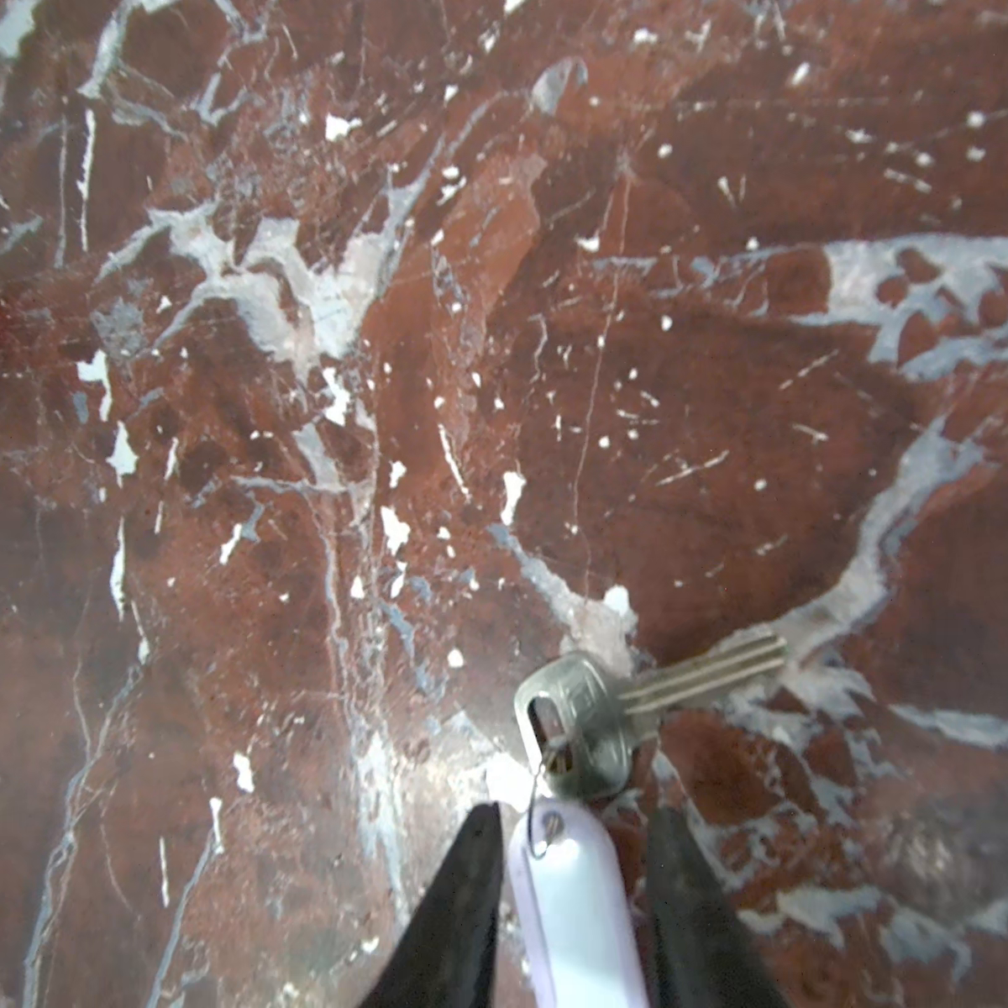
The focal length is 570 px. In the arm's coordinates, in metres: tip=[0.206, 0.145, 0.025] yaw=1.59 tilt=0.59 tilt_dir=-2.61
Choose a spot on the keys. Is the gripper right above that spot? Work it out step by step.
Keys: pixel (579, 733)
Where the gripper would land: (586, 788)
Gap right in the picture: about -0.002 m
Gap up in the picture: about 0.010 m
Picture right, in the arm's axes = (cos(yaw), sin(yaw)) = (cos(1.59), sin(1.59)) = (-0.019, 1.000)
Picture up, in the arm's axes = (-sin(yaw), cos(yaw)) = (-1.000, -0.019)
Move = gap right * picture right + gap up * picture up = -0.002 * (-0.019, 1.000) + 0.010 * (-1.000, -0.019) = (-0.010, -0.002) m
New position = tip + move = (0.206, 0.145) + (-0.010, -0.002) = (0.196, 0.143) m
Distance to move = sqrt((-0.010)^2 + (-0.002)^2) = 0.010 m
Lined up (within 0.02 m)? 0.010 < 0.02, so yes
